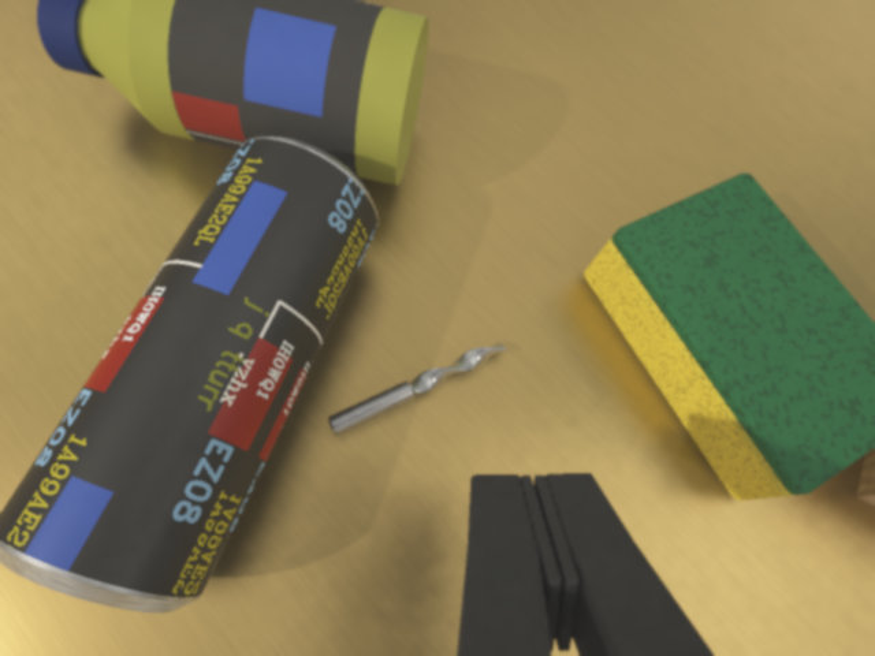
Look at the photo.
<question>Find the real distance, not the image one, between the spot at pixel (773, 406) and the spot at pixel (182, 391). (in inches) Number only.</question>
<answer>6.9</answer>
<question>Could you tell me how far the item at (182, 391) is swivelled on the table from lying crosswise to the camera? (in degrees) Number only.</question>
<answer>70</answer>
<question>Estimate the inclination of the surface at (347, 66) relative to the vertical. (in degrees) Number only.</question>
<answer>60</answer>
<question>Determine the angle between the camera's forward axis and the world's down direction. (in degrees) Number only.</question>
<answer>23</answer>
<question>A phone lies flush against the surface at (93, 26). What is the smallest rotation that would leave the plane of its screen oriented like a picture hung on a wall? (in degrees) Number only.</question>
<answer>41</answer>
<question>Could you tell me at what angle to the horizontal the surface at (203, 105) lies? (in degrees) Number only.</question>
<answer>74</answer>
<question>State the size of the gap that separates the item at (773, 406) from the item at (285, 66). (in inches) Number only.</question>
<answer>3.2</answer>
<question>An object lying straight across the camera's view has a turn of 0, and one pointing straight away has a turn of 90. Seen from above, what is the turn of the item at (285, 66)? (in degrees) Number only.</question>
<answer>10</answer>
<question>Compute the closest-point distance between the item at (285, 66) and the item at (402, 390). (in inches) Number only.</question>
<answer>2.7</answer>
